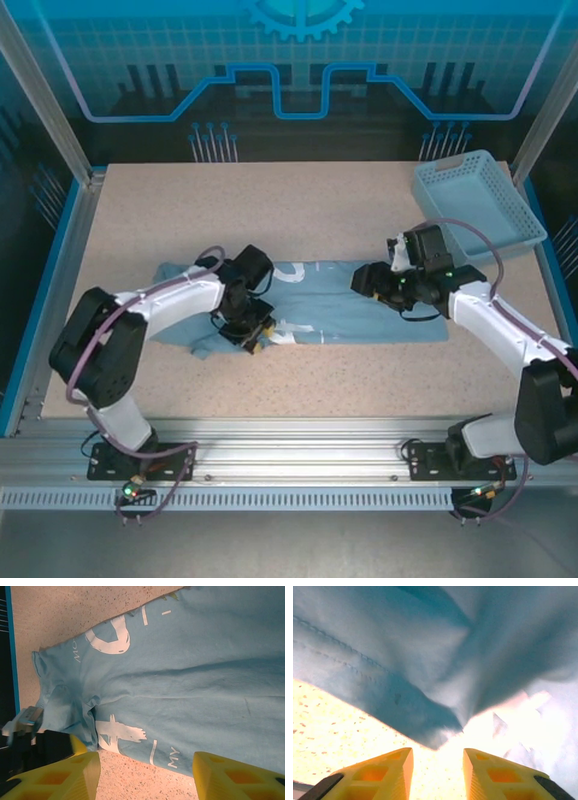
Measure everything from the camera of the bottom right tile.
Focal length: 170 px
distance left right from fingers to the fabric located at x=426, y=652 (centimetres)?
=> Left 0.6 centimetres.
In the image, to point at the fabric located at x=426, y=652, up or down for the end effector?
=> Up.
